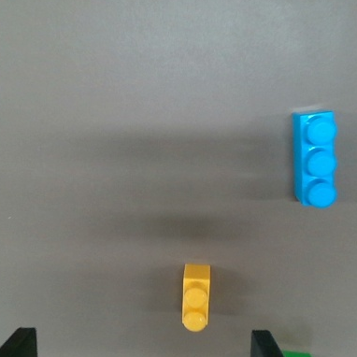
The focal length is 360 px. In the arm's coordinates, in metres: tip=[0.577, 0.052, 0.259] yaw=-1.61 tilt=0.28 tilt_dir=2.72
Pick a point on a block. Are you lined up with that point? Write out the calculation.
Block: pixel (197, 296)
Where the gripper would land: (182, 174)
Error right in the image ~ 0.017 m
Error up in the image ~ -0.126 m
Image right, in the arm's axes = (cos(yaw), sin(yaw)) = (cos(-1.61), sin(-1.61)) = (-0.039, -0.999)
Image up, in the arm's axes = (-sin(yaw), cos(yaw)) = (0.999, -0.039)
Move = error right * image right + error up * image up = 0.017 * (-0.039, -0.999) + (-0.126) * (0.999, -0.039) = (-0.127, -0.012) m
Goal = tip + move = (0.577, 0.052) + (-0.127, -0.012) = (0.450, 0.040) m
Length of the move = sqrt((-0.127)**2 + (-0.012)**2) = 0.128 m
Lined up (within 0.02 m)? 0.128 >= 0.02, so no
